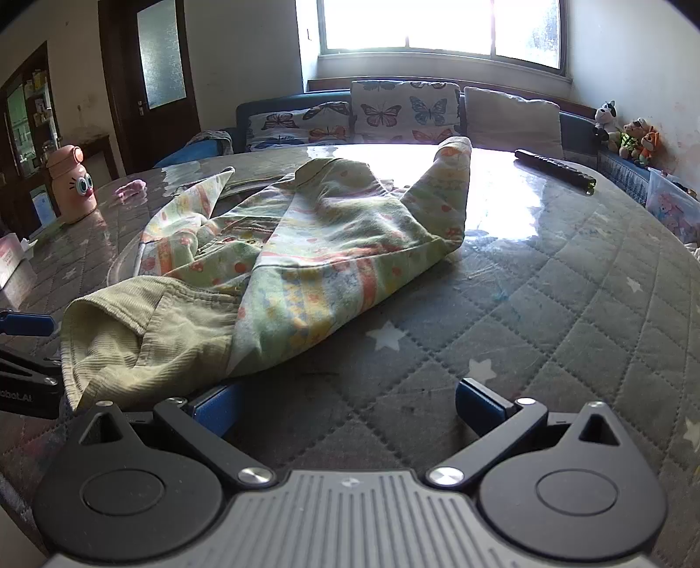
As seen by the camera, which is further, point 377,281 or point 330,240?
point 330,240

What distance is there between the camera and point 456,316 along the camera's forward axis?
208mm

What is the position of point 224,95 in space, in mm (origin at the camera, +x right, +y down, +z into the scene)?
(-832, -1383, 1723)

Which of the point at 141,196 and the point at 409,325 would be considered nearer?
the point at 409,325

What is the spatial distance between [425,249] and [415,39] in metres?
2.71

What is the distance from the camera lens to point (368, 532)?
0.04 m

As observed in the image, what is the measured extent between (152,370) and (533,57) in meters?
3.12

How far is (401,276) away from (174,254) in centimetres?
17.9

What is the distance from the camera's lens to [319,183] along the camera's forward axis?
0.37m

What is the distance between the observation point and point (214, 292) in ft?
0.71

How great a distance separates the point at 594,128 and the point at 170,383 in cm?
230.3

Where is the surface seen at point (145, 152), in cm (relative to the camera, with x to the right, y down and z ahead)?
(-178.4, -131.5, 221.2)

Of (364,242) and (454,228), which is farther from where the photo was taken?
(454,228)

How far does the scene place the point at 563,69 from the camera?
5.711 ft

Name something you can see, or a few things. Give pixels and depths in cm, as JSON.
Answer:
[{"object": "small patterned garment", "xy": [315, 245], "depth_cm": 25.5}, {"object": "dark remote", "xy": [556, 171], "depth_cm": 44.5}]

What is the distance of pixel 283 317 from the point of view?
0.557ft

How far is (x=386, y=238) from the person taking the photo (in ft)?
0.77

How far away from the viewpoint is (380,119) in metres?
1.55
